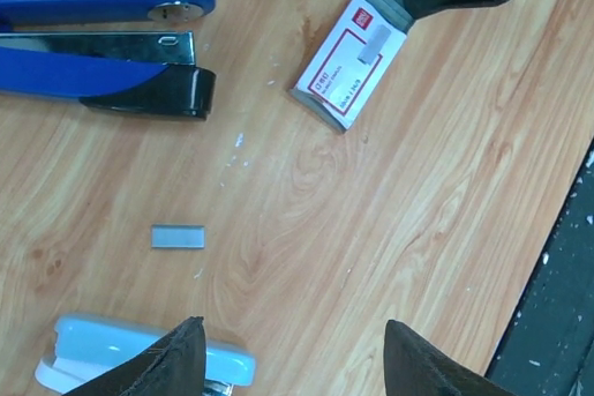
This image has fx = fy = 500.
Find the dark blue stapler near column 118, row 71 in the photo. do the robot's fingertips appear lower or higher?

The robot's fingertips are lower in the photo.

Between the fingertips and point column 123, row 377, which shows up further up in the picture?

The fingertips are further up in the picture.

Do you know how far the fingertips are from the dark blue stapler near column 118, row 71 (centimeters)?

Around 17.2 centimeters to the dark blue stapler near column 118, row 71.

